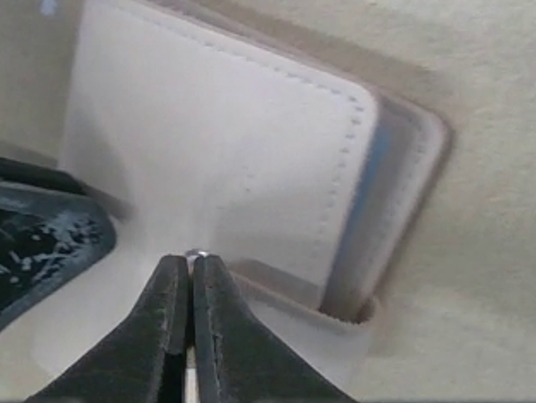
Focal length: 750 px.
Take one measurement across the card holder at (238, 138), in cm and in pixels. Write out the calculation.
Real size ≈ 8.0 cm
Edge pixels: (69, 172), (409, 225)
Size in the image = √((409 - 69)² + (225 - 172)²) = 344 px
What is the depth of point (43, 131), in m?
0.195
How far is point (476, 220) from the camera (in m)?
0.146
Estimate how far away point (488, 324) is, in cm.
15.2
